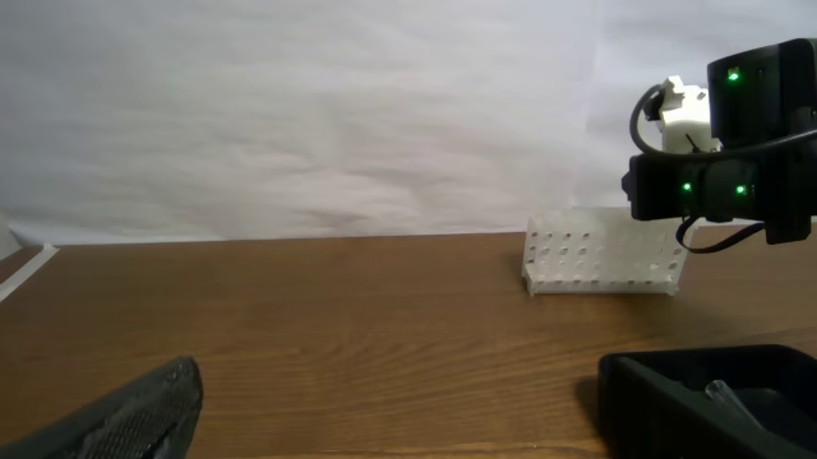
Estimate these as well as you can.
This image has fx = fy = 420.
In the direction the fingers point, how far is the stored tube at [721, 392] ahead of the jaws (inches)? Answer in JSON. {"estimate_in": 7.7}
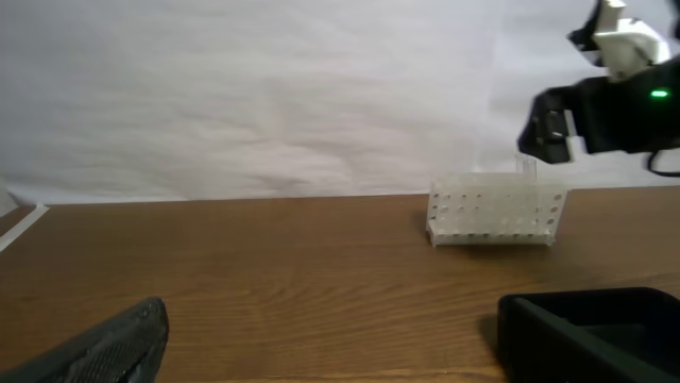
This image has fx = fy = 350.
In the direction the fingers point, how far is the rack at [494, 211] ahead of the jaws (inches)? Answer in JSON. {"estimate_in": 14.3}
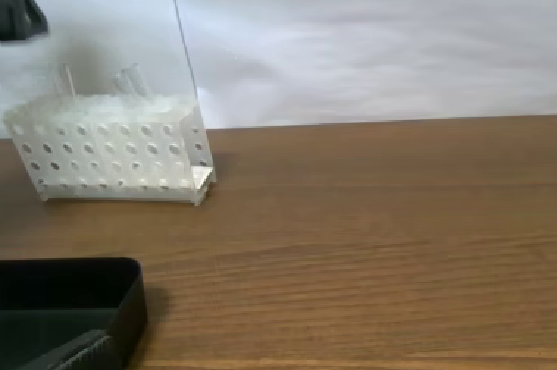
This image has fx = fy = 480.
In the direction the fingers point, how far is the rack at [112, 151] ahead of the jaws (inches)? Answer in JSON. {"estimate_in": 13.8}
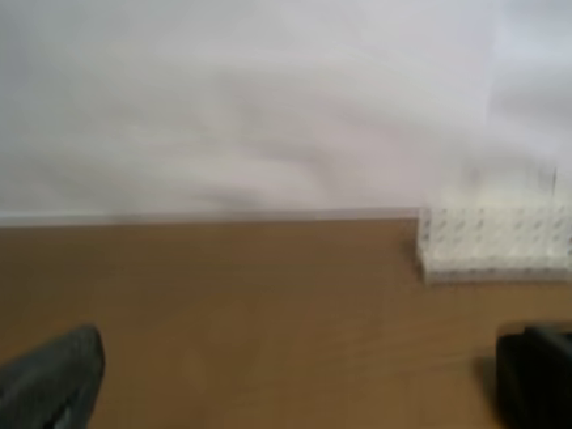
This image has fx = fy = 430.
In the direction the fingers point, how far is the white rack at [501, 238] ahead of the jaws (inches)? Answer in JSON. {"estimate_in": 13.6}
